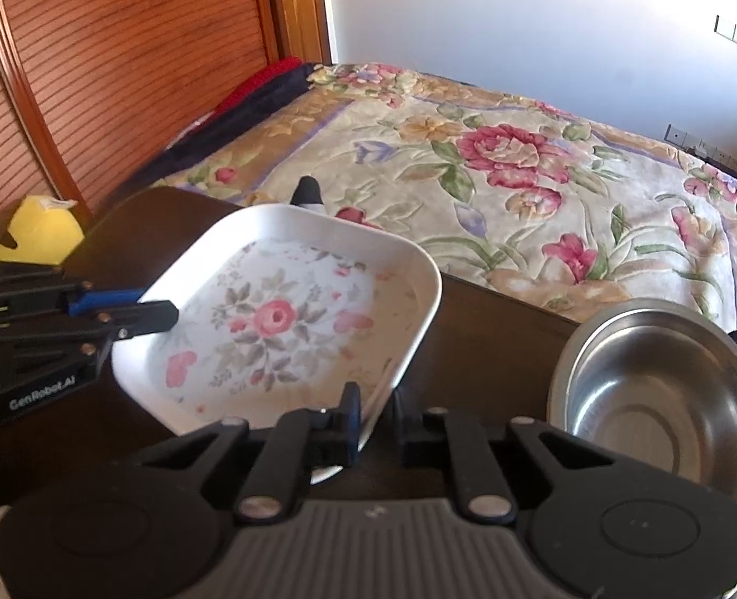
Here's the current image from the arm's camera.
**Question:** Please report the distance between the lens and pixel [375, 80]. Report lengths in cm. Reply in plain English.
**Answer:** Relative to the camera, pixel [375, 80] sits at a depth of 99.1 centimeters.

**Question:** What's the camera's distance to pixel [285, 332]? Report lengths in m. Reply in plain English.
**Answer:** The z-distance from the camera to pixel [285, 332] is 0.169 meters.

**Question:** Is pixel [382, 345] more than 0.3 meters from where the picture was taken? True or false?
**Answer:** false

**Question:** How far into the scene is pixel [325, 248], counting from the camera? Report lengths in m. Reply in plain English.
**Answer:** The distance from the camera to pixel [325, 248] is 0.193 meters.

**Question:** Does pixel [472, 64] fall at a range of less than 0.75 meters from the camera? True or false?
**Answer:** false

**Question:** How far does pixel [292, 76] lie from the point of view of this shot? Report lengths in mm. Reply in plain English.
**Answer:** The camera is separated from pixel [292, 76] by 937 millimeters.

